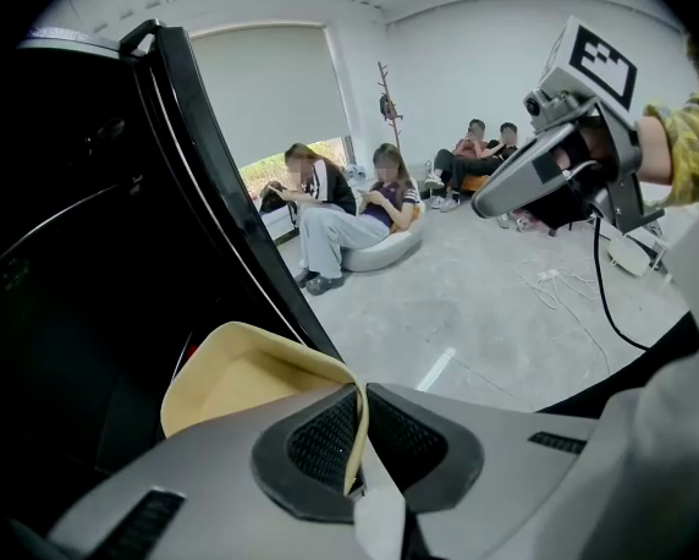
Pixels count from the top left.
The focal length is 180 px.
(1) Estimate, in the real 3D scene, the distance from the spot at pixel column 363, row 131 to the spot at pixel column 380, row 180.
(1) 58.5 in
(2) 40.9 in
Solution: 1
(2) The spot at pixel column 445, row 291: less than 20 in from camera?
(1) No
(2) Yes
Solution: 1
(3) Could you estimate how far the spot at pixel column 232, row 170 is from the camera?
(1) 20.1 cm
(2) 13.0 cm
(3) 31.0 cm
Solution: 1
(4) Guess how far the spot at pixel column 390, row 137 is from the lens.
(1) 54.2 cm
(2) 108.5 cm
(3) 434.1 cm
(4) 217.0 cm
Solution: 4
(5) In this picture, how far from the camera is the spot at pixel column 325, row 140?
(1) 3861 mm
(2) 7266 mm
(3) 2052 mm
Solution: 3
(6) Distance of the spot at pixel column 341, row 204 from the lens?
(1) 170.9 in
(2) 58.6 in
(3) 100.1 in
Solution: 2
